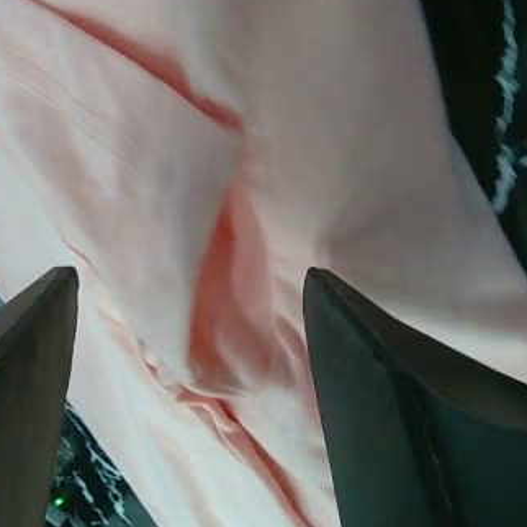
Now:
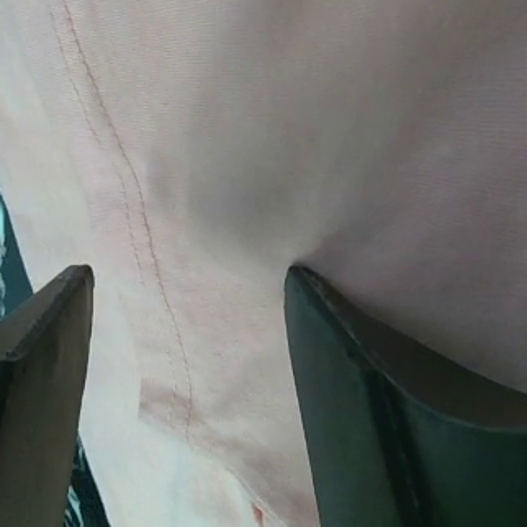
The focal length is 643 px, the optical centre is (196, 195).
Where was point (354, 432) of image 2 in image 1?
on the gripper
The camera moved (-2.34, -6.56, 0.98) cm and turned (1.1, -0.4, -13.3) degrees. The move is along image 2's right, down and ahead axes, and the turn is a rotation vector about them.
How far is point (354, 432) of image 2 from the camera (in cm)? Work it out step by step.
Match in image 1: it moves with the camera, so can't triangulate
Depth ≈ 8.9 cm
